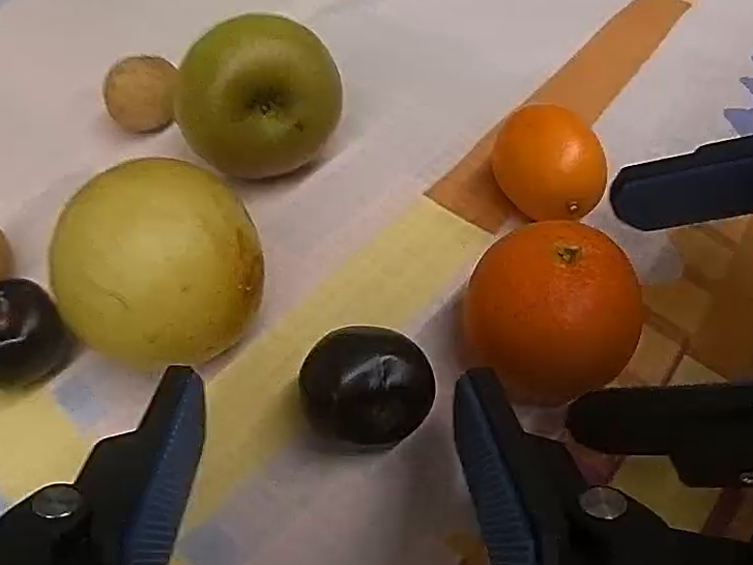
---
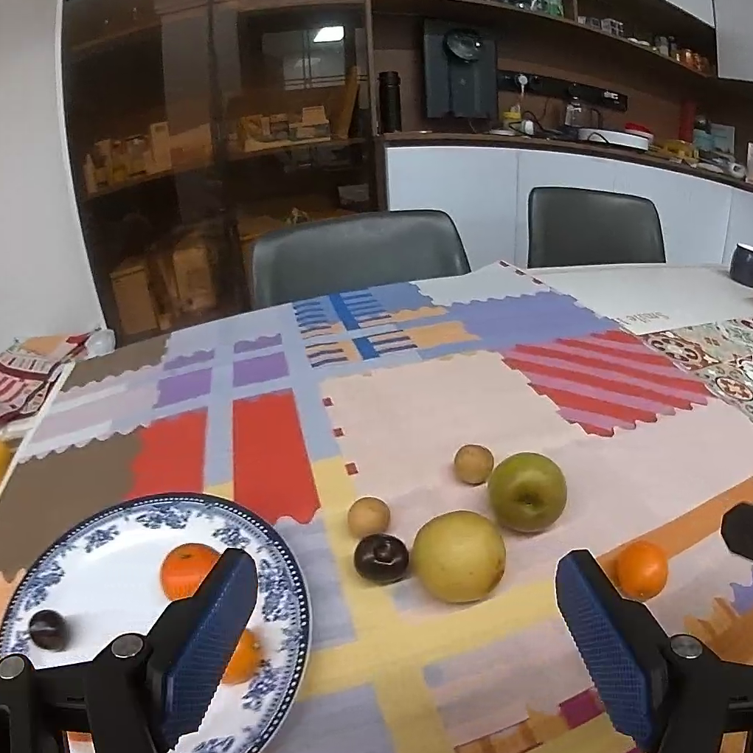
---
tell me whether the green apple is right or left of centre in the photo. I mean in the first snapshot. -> left
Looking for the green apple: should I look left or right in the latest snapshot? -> right
